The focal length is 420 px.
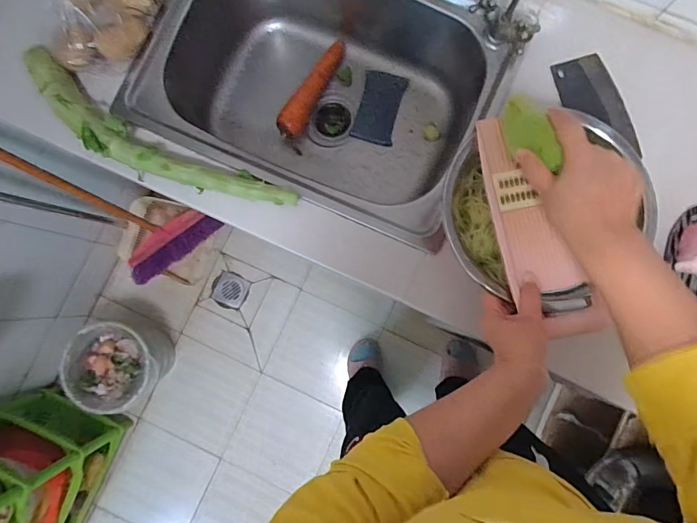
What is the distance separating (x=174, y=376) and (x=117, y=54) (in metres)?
1.03

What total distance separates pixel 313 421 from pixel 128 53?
1.11m

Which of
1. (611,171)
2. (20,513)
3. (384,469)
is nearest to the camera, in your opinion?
(384,469)

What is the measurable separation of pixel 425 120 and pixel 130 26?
53.5 cm

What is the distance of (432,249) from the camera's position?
2.108ft

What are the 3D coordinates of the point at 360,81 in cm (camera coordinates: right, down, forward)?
(2.5, -36.8, 86.7)

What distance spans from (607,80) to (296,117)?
20.77 inches

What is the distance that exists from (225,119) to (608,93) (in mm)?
698

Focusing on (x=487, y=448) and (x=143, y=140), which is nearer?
(x=487, y=448)

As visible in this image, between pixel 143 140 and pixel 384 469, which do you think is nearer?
pixel 384 469

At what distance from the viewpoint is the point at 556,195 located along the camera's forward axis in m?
0.43

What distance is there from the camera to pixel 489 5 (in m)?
0.62

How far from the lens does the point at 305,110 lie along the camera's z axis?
838 millimetres

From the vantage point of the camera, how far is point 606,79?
64.0 cm

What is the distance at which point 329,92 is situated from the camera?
2.842 ft

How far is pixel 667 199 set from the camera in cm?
72.2

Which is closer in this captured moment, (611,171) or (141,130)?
(611,171)

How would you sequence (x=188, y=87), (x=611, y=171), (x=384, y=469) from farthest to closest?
(x=188, y=87)
(x=611, y=171)
(x=384, y=469)

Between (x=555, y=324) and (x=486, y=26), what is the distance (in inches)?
18.44

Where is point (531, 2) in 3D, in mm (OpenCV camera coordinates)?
(295, -416, 679)

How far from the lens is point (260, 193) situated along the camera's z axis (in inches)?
24.70

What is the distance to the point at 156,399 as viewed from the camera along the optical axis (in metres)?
1.37

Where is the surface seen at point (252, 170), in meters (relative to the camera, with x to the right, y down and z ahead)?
(-0.145, -0.137, 0.635)
